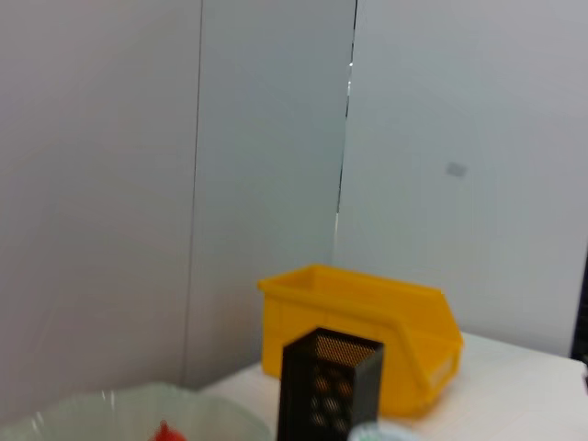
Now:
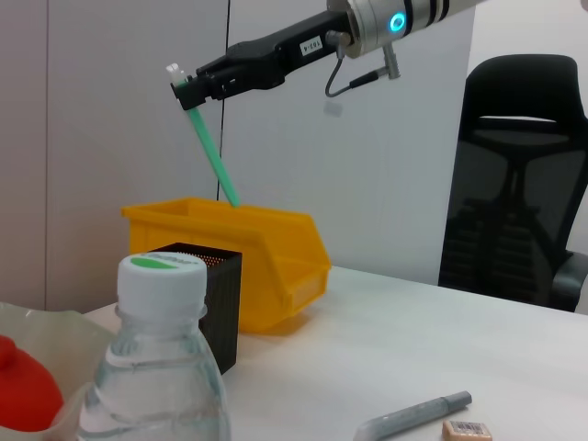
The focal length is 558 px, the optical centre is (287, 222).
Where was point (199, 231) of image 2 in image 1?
[334, 309]
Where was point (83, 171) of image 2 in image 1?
[221, 242]
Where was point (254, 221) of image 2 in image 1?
[383, 293]
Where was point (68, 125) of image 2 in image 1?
[211, 201]
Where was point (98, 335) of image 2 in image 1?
[250, 426]
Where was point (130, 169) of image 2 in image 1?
[261, 236]
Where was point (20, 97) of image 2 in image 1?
[173, 181]
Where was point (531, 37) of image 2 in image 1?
out of view
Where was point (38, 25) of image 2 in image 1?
[190, 114]
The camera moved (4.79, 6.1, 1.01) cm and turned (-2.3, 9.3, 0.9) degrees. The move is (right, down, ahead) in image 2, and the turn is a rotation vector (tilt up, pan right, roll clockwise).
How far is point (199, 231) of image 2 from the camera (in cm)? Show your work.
Match in image 1: (334, 309)
Lens distortion: small
Without the rotation = (334, 309) rotated by (2.3, -9.3, -0.9) degrees = (244, 286)
Parallax in y = 286 - 231 = 55 px
Pixels from centre = 286 - 222 = 64 px
Depth = (focal length * move down - pixels from centre * move ahead) / parallax = (558 * 6.1 - 64 * 1.01) / 55 = (3403.8 - 64.64) / 55 = 3339.16 / 55 = 60.7 cm
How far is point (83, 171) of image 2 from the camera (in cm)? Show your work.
Match in image 1: (221, 242)
Lens distortion: small
Without the rotation = (221, 242) rotated by (2.3, -9.3, -0.9) degrees = (127, 222)
Parallax in y = 222 - 171 = 51 px
Pixels from centre = 222 - 222 = 0 px
Depth = (focal length * move down - pixels from centre * move ahead) / parallax = (558 * 6.1 - 0 * 1.01) / 51 = (3403.8 - 0) / 51 = 3403.8 / 51 = 66.7 cm
